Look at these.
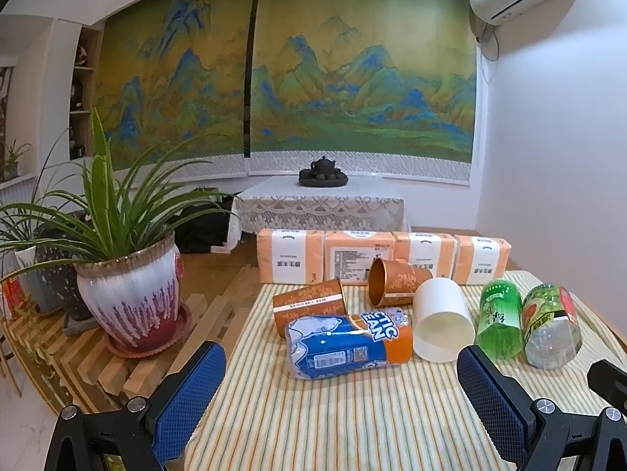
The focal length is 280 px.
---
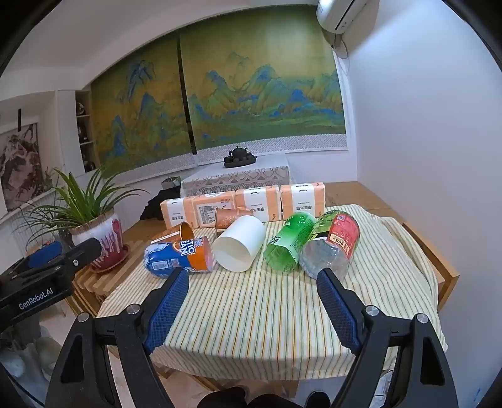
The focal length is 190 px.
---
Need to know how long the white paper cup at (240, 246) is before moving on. 11.2 cm
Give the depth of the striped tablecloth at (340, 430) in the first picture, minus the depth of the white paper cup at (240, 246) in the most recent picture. -8.6 cm
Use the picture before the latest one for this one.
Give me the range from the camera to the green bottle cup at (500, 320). 29.6 cm
